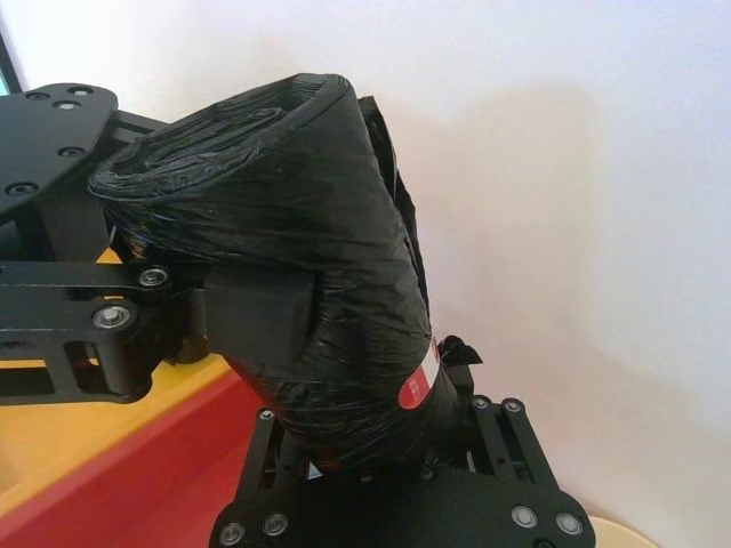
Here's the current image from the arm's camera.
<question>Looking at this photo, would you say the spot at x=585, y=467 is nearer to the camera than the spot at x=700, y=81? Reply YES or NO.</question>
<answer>NO</answer>
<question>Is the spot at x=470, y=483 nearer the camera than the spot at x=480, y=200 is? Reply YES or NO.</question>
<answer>YES</answer>
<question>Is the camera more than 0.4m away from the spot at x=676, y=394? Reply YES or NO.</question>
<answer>NO</answer>
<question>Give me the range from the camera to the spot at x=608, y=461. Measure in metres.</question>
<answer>0.210m</answer>
